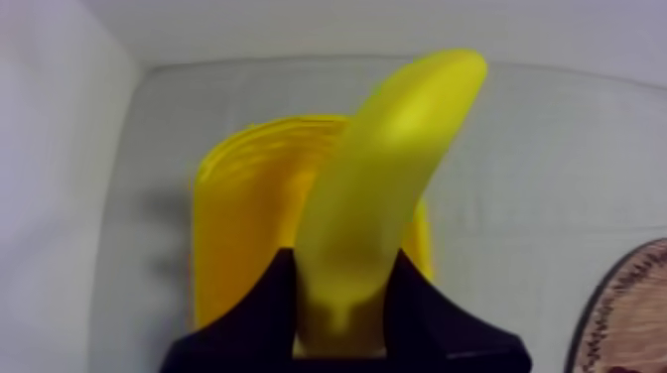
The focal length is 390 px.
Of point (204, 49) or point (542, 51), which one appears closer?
point (542, 51)

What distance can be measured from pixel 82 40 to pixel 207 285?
1.257 feet

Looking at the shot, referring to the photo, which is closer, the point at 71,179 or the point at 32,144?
the point at 32,144

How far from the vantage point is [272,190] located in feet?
1.29

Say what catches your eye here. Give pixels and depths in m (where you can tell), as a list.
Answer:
- yellow basket (248, 228): 0.376 m
- yellow banana (387, 188)

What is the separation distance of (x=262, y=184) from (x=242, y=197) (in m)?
0.03

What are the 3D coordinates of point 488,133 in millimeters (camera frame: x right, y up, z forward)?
(187, 67, 431)

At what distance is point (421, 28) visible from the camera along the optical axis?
1.461ft

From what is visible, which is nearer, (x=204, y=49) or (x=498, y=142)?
(x=498, y=142)

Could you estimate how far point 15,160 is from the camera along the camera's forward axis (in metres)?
0.32

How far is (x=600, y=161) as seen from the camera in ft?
1.32

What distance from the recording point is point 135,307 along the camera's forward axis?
0.41m

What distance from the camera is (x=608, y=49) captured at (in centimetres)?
40.6

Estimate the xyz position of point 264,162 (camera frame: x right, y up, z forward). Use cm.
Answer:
(-6.8, 2.7, 37.7)

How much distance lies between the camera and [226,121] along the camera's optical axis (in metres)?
0.47

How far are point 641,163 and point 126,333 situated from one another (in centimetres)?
70.6

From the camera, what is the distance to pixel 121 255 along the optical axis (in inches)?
17.11

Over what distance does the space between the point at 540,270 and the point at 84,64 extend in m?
0.63
